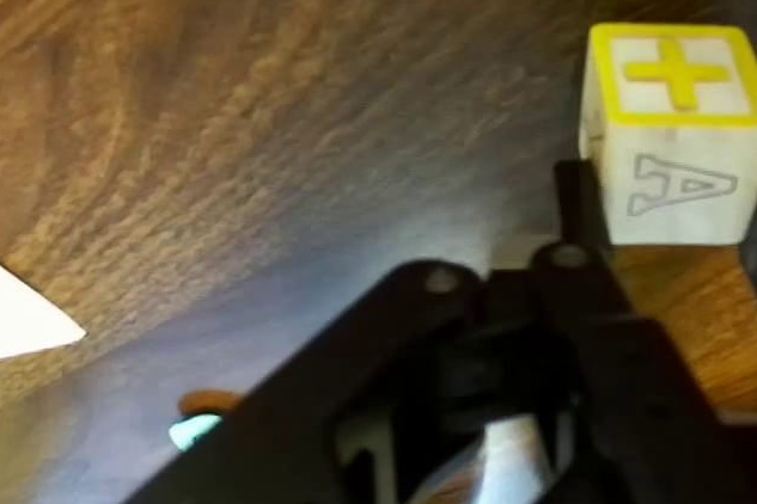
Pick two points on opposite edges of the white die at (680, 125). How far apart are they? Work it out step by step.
True size ~ 4.0 cm
Edge pixels: (680, 25), (680, 244)
Size in the image = 244 - 25 = 219 px
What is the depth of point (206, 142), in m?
0.189
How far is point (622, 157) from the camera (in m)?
0.146
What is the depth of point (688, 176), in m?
0.150
